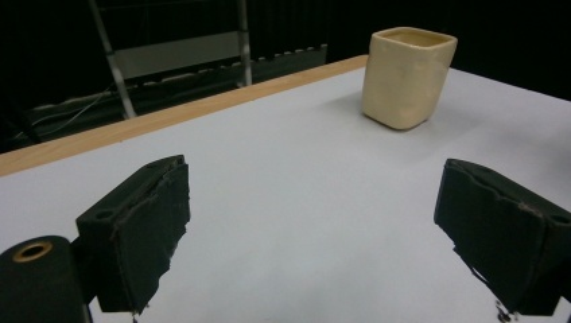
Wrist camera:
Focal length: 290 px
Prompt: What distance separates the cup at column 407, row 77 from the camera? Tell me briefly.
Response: 13.5 inches, roughly.

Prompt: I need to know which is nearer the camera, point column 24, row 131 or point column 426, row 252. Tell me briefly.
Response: Point column 426, row 252, by the look of it.

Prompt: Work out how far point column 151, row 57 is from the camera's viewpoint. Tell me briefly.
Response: Somewhere near 62.2 inches.

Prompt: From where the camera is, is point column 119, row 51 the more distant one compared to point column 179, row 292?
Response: yes

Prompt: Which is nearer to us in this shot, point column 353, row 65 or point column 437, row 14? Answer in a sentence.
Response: Point column 353, row 65 is closest.

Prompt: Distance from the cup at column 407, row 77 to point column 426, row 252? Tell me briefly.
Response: Roughly 8.1 inches.

